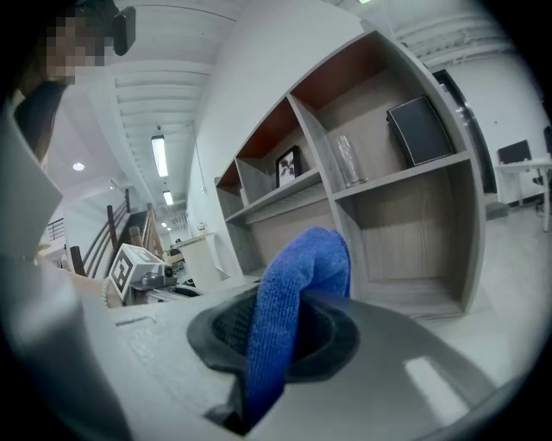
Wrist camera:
Along the camera's viewing axis, the spot at <191, 113> is 56.8 inches out.
The spot at <256, 142> has a depth from the camera of 16.6 inches.
The straight-line distance between the spot at <368, 270> and the spot at <236, 305> is 16.0 inches.
The range from the camera to the spot at <368, 270> is 12.9 inches.
The spot at <340, 168> sits 11.9 inches from the camera.
